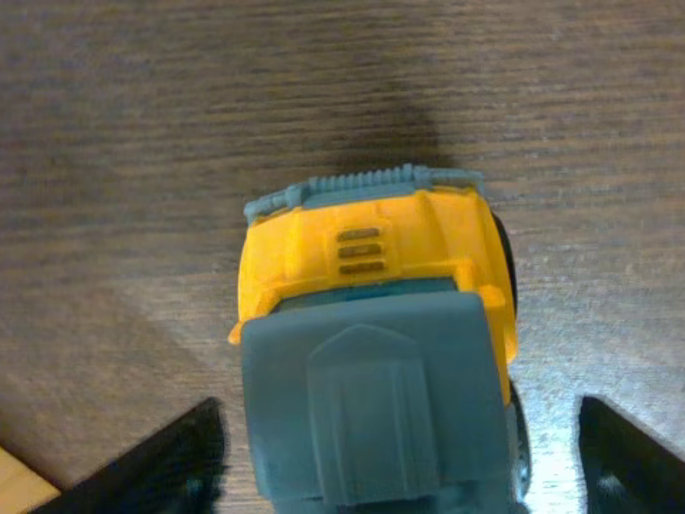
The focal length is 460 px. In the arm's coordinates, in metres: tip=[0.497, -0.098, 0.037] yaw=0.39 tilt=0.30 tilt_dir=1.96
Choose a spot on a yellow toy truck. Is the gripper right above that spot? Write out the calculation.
Yellow toy truck: pixel (374, 330)
Spot straight below the gripper: (387, 425)
Error right in the image ~ -0.002 m
Error up in the image ~ 0.028 m
Image right, in the arm's axes = (cos(yaw), sin(yaw)) = (cos(0.39), sin(0.39)) = (0.925, 0.380)
Image up, in the arm's axes = (-sin(yaw), cos(yaw)) = (-0.380, 0.925)
Move = error right * image right + error up * image up = -0.002 * (0.925, 0.380) + 0.028 * (-0.380, 0.925) = (-0.012, 0.025) m
Target = tip + move = (0.497, -0.098) + (-0.012, 0.025) = (0.485, -0.073) m
Distance to move = sqrt((-0.012)**2 + 0.025**2) = 0.028 m
Lined up (within 0.02 m)? 0.028 >= 0.02, so no
